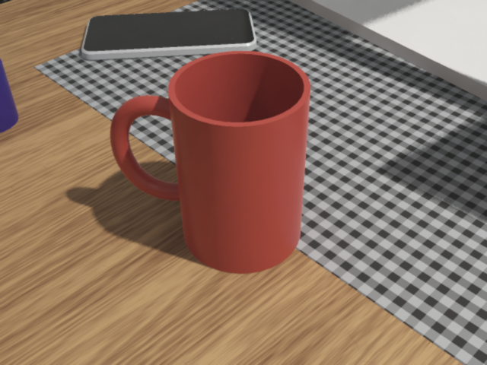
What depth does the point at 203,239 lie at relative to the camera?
0.308 metres

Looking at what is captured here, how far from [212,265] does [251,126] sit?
0.094 m

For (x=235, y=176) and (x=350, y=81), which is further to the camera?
(x=350, y=81)

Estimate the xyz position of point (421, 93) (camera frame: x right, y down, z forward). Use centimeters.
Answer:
(13.2, -6.6, 44.6)

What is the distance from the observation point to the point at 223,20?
525 mm

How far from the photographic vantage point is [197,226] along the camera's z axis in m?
0.305

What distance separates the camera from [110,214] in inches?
13.85

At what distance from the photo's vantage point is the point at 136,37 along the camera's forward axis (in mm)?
502

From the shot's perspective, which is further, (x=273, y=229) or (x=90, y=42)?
(x=90, y=42)

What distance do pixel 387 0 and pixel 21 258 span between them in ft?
1.285

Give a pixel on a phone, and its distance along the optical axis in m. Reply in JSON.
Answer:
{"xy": [168, 34], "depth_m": 0.505}

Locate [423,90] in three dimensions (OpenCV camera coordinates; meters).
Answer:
(0.134, -0.069, 0.449)

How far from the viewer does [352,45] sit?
50.4 cm

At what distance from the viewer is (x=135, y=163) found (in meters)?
0.323

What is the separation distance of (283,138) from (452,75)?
0.791ft

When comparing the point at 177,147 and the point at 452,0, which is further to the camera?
the point at 452,0

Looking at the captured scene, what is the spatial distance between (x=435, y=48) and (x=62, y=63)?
29.9 centimetres

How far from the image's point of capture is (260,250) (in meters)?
0.307
